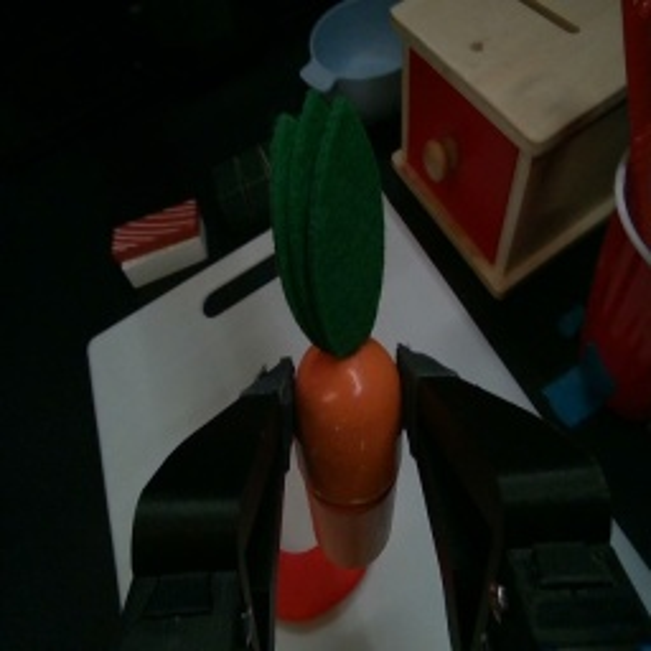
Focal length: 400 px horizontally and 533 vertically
> Quick one: depth of the carrot, in centimetres? Leave out the unit.
12
> depth of the white cutting board at (179, 357) relative to point (357, 420), how much more
Answer in centimetres. Leave out the unit.
21
> Need depth of point (298, 47) from the camera. Answer in centimetres. Leave out the unit.
59
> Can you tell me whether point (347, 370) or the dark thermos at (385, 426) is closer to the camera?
Not in the image
